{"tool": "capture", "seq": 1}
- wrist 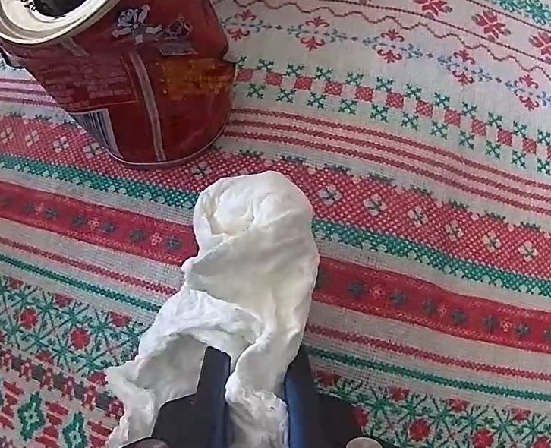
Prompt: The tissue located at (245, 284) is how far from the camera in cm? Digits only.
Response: 11.4

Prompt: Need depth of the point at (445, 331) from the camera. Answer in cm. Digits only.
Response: 13.3

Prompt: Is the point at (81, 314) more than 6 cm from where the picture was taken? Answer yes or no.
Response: yes

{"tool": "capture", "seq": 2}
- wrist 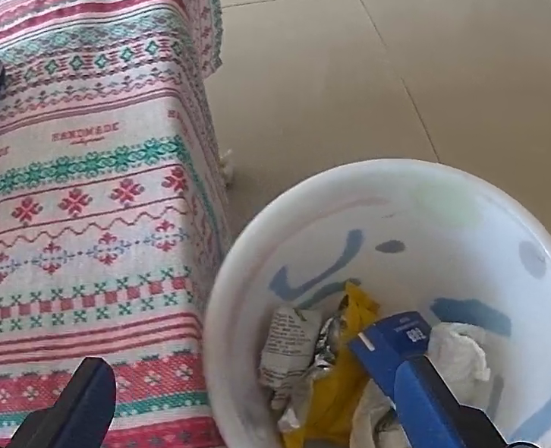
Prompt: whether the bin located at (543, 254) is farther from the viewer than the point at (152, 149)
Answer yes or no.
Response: no

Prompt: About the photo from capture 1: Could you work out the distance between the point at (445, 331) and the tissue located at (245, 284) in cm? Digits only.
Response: 6.4

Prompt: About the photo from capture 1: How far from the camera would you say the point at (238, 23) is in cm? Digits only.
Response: 17.4

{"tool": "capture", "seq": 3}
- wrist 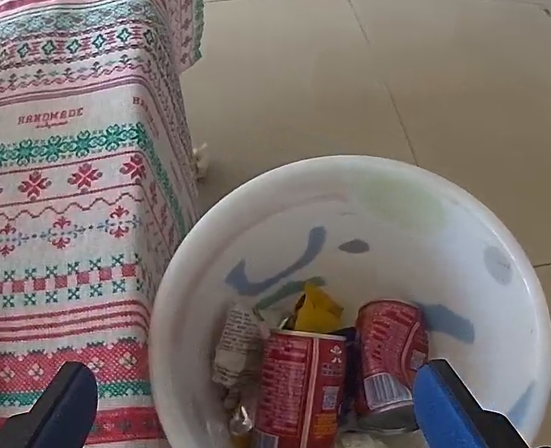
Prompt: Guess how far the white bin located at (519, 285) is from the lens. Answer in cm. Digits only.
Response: 20.4

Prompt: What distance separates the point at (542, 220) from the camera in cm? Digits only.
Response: 57.6

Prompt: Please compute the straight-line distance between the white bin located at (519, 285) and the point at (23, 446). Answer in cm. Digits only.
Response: 21.3

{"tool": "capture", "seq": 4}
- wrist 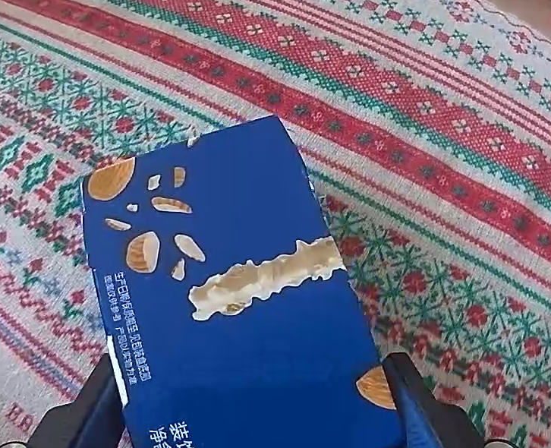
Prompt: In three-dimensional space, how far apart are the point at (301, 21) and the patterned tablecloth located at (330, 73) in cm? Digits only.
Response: 3.0

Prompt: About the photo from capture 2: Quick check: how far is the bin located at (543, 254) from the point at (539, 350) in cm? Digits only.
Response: 5.4

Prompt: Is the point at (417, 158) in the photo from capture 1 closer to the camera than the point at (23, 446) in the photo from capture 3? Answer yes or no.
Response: no

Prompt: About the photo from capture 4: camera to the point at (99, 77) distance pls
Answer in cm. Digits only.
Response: 16.0

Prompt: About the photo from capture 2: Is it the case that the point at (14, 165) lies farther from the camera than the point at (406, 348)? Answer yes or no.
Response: no

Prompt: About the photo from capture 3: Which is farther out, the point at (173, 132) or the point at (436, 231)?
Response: point at (173, 132)

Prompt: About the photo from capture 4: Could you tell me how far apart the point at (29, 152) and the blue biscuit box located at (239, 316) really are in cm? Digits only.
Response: 10.1

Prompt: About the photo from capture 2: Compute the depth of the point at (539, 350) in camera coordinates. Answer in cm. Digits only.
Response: 21.9

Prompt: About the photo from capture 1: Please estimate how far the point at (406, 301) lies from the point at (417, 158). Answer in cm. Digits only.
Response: 4.8

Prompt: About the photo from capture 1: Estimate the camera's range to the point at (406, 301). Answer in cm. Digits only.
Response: 13.4

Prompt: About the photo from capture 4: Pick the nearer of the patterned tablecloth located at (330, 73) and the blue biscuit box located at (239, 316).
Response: blue biscuit box

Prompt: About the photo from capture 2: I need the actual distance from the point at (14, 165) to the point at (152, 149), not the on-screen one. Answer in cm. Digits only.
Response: 8.4

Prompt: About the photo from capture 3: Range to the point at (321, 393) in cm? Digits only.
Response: 25.0

